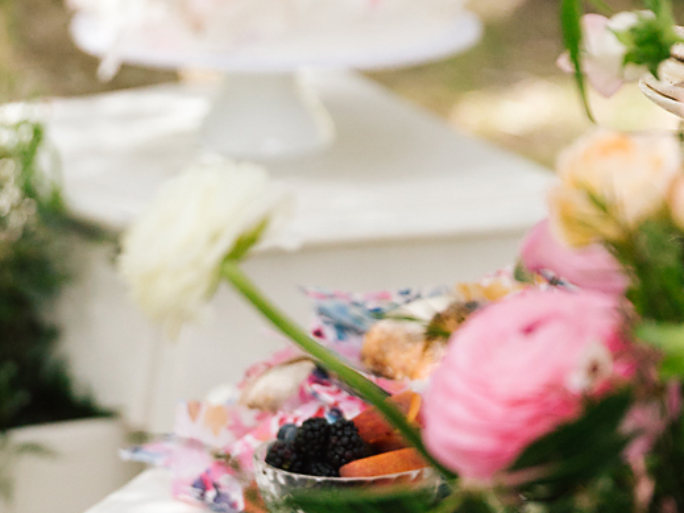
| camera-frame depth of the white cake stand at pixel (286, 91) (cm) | 303.7 |
